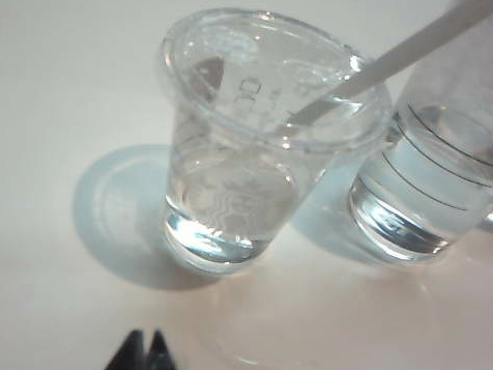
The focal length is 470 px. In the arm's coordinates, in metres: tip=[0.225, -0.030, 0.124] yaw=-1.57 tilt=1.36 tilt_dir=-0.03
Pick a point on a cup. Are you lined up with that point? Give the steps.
Cup: pixel (241, 68)
Where the gripper would land, going straight down: below the picture
Error right in the picture ~ 0.031 m
Error up in the picture ~ 0.137 m
Picture right, in the arm's axes = (cos(yaw), sin(yaw)) = (cos(-1.57), sin(-1.57)) = (0.001, -1.000)
Picture up, in the arm's axes = (-sin(yaw), cos(yaw)) = (1.000, 0.001)
Move = error right * picture right + error up * picture up = 0.031 * (0.001, -1.000) + 0.137 * (1.000, 0.001) = (0.137, -0.031) m
Goal = tip + move = (0.225, -0.030) + (0.137, -0.031) = (0.362, -0.061) m
Distance to move = sqrt(0.137**2 + (-0.031)**2) = 0.140 m
Lined up (within 0.02 m)? 0.140 >= 0.02, so no
